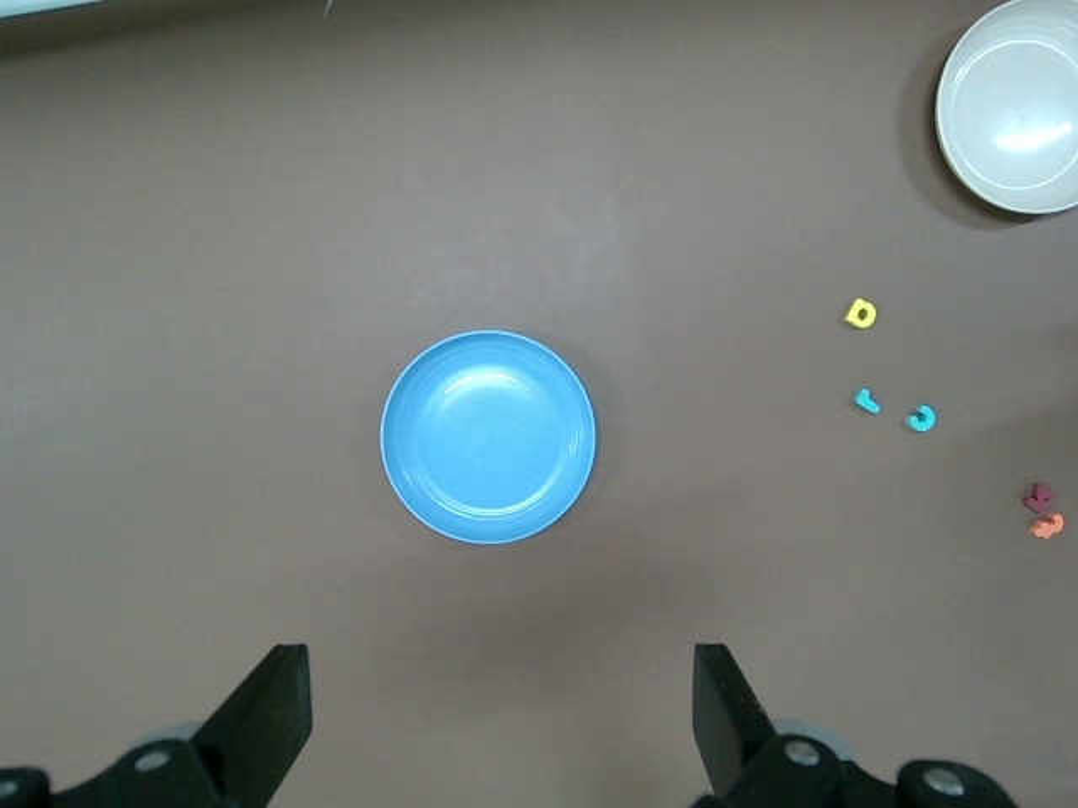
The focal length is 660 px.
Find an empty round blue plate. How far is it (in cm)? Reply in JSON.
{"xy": [490, 436], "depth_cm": 61.8}
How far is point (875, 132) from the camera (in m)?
0.619
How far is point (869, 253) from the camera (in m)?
0.626
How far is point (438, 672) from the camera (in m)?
0.638
